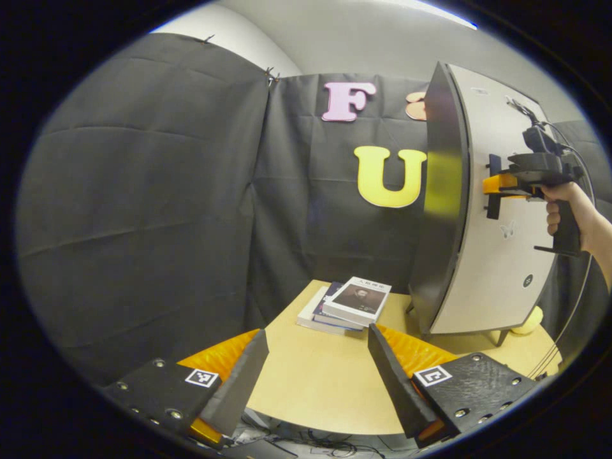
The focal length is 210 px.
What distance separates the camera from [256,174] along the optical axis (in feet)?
3.347

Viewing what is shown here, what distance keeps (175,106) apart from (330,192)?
84.8 centimetres

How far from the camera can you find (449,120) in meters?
0.351

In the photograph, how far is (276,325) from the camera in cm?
62.7

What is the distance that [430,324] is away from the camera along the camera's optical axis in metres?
0.402

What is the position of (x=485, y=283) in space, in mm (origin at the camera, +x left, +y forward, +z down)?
(-439, 337, 149)

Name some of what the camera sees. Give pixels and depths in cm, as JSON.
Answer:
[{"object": "desk", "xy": [324, 382], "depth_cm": 37.8}, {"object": "cabinet", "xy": [482, 255], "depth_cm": 33.4}]

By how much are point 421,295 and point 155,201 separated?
3.156 feet

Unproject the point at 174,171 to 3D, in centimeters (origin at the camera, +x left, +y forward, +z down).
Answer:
(50.6, 63.1, -25.3)

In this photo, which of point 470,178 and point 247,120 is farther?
point 247,120

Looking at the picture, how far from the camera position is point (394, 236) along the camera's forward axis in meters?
0.868

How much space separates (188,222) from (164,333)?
548mm

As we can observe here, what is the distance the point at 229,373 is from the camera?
0.080 meters

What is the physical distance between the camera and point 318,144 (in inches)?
37.50

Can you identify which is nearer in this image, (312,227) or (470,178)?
(470,178)

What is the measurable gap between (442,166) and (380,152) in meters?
0.446

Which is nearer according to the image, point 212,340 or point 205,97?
point 205,97

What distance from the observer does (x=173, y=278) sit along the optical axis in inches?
25.99
